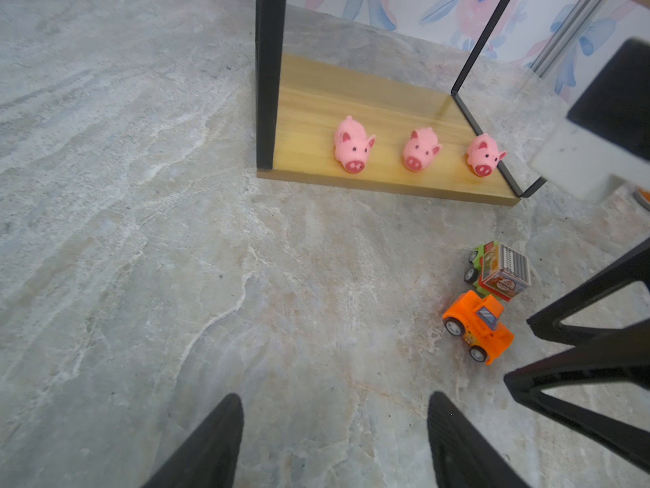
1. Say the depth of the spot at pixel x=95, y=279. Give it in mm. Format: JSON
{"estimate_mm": 163}
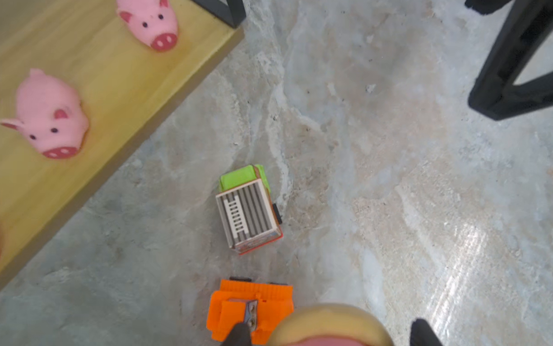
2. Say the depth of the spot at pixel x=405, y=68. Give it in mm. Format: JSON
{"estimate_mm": 222}
